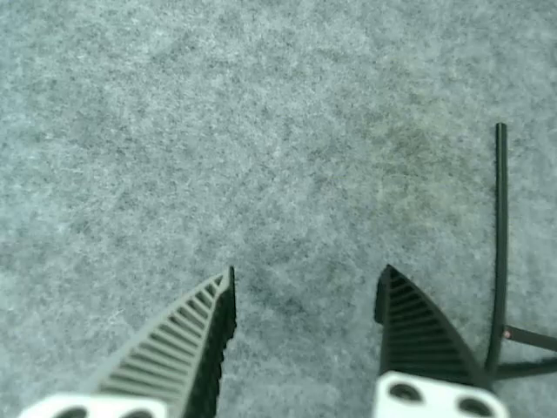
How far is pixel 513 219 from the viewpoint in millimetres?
170

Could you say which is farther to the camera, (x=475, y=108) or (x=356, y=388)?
(x=475, y=108)

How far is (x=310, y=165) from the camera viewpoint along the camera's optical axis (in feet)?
0.519

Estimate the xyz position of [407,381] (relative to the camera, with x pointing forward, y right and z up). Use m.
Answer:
(0.076, 0.025, -0.033)

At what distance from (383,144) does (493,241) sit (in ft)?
0.204

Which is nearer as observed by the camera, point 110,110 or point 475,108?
point 110,110

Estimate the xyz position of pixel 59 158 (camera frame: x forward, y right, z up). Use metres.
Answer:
(0.146, -0.080, 0.018)

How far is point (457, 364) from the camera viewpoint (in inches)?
3.33

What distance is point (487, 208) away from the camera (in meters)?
0.168

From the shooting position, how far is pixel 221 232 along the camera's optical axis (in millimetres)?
152

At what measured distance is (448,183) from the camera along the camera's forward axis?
6.58 inches

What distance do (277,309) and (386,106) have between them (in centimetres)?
9.5

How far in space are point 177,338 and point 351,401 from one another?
0.292 feet

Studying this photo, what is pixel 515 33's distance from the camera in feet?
0.593

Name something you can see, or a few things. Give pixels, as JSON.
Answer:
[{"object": "black cable", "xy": [500, 218]}]

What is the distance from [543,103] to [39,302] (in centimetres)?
22.4

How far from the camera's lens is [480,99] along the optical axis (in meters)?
0.174
